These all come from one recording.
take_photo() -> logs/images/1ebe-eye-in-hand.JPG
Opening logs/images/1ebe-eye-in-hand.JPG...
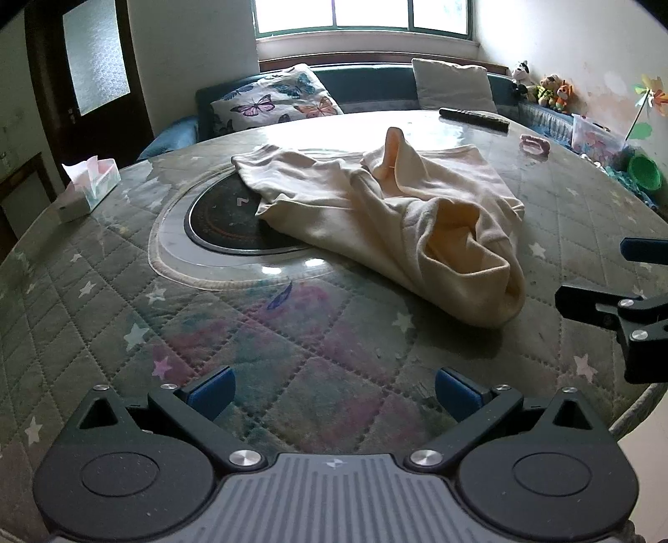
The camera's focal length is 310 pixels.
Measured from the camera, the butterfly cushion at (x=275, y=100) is 139 cm away.
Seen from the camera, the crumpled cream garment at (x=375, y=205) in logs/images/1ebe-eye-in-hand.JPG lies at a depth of 23 cm.
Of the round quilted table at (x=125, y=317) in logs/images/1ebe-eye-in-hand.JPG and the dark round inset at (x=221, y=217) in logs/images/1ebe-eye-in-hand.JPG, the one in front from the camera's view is the round quilted table.
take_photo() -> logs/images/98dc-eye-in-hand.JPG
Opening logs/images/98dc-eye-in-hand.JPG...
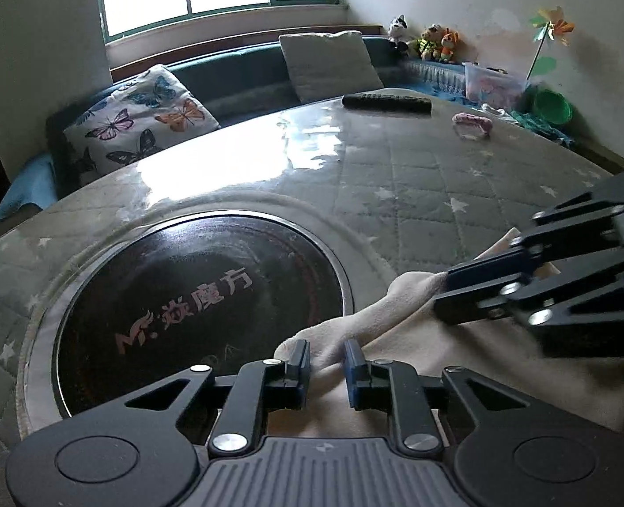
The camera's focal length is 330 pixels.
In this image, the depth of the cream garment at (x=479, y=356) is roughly 15 cm.
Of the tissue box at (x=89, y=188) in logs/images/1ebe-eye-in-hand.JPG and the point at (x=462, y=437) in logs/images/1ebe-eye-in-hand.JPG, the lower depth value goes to the point at (x=462, y=437) in logs/images/1ebe-eye-in-hand.JPG.
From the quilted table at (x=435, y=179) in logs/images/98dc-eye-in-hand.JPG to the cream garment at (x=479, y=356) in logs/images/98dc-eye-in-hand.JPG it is 23 cm.
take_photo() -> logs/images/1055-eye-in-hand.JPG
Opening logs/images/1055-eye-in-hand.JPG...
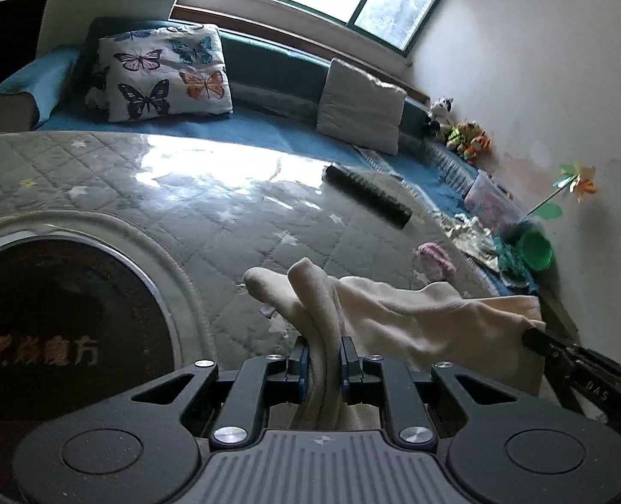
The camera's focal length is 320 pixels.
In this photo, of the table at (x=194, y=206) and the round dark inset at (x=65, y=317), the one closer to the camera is the round dark inset.
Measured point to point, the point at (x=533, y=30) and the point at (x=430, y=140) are 126 cm apart.
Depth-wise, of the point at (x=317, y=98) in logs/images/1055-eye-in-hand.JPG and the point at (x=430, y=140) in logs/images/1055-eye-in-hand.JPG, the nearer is the point at (x=317, y=98) in logs/images/1055-eye-in-hand.JPG.
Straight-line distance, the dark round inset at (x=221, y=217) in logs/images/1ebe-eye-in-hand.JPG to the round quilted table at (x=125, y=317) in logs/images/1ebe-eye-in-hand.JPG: 16 cm.
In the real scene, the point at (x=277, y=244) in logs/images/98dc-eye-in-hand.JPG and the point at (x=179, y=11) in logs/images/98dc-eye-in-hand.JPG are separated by 264 cm, point to point.
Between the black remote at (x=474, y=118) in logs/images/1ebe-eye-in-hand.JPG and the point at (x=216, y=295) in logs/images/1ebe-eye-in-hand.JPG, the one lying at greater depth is the black remote at (x=474, y=118) in logs/images/1ebe-eye-in-hand.JPG.
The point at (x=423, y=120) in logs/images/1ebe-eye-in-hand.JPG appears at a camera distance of 56 cm.
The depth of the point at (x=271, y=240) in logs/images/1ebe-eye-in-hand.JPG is 28 cm.
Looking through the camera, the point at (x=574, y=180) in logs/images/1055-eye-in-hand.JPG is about 126 cm away.
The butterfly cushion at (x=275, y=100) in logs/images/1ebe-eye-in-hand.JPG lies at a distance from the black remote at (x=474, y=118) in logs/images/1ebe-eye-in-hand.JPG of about 121 cm.
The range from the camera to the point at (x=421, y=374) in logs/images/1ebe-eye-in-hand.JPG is 17 cm.
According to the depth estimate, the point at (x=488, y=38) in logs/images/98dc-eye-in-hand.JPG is 156 cm from the camera.
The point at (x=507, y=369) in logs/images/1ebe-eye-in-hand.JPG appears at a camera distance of 17 cm.
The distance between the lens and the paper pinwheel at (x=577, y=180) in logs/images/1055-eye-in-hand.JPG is 125 cm.
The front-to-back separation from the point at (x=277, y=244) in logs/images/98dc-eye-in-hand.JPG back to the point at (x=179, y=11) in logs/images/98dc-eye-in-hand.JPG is 159 cm.
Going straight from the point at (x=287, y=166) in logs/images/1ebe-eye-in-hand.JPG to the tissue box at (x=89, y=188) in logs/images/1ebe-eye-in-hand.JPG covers 35 cm.
